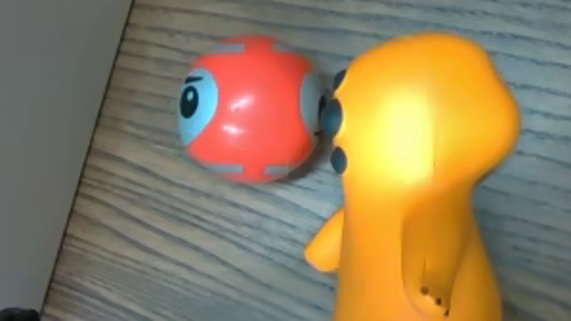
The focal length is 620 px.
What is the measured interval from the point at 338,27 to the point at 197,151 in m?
0.09

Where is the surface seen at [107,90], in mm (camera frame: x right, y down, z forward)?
(-84, -34, 300)

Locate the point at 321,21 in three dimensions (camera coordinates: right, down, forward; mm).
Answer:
(17, -63, 278)

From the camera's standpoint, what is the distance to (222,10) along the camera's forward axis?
290mm

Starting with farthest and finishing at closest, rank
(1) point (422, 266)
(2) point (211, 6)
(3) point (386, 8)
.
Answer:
1. (2) point (211, 6)
2. (3) point (386, 8)
3. (1) point (422, 266)

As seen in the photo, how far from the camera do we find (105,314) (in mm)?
294

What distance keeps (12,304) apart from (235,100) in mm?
138

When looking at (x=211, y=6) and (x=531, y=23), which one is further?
(x=211, y=6)

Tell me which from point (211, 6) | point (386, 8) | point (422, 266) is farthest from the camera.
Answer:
point (211, 6)

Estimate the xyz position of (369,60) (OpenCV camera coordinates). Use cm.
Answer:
(3.0, -3.6, 21.8)

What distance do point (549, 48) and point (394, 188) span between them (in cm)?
10.5

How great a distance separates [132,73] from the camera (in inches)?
11.74

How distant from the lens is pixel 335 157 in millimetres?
225

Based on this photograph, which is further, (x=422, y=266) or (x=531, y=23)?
(x=531, y=23)

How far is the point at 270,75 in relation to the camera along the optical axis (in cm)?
22.7

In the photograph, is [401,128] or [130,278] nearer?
[401,128]

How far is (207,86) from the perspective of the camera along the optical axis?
0.748ft

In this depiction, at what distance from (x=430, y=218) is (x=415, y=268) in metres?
0.02

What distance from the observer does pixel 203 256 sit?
0.28 m

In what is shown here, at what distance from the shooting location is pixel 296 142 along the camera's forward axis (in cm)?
23.4

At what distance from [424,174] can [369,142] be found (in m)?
0.02

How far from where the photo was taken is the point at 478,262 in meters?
0.21

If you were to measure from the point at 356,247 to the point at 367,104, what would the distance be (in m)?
0.05
